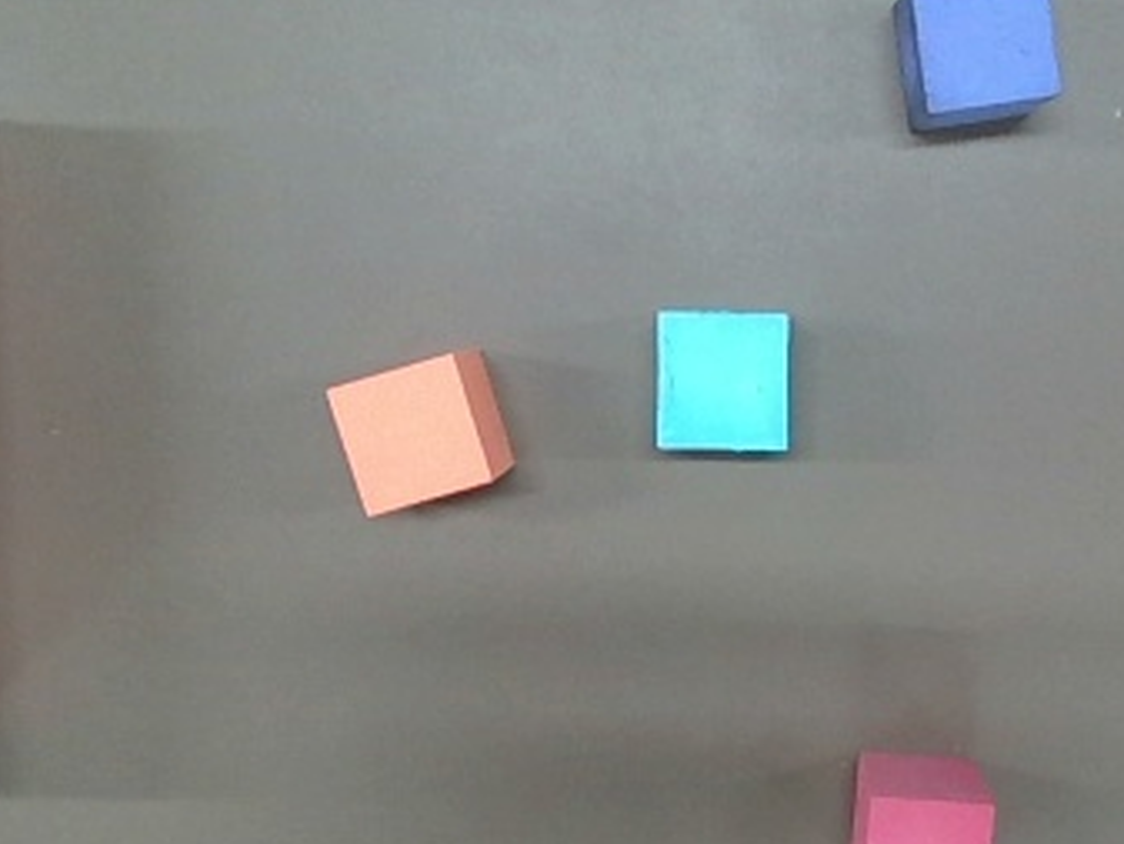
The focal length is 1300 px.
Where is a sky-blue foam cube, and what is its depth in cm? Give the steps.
Position in the image: (718, 361)
Opposite edges: (723, 311), (723, 452)
Span in pixels = 452 - 311 = 141 px
Actual span ≈ 6.2 cm
Depth = focal length * actual span / span in pixels = 1300 * 6.2 / 141 = 57.2 cm
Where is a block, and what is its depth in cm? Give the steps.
Position in the image: (421, 428)
Opposite edges: (403, 369), (441, 494)
Span in pixels = sqrt((441 - 403)^2 + (494 - 369)^2) = 131 px
Actual span ≈ 5.8 cm
Depth = focal length * actual span / span in pixels = 1300 * 5.8 / 131 = 57.6 cm
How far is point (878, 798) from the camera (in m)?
0.602
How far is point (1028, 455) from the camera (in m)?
0.637
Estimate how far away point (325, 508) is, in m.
0.639
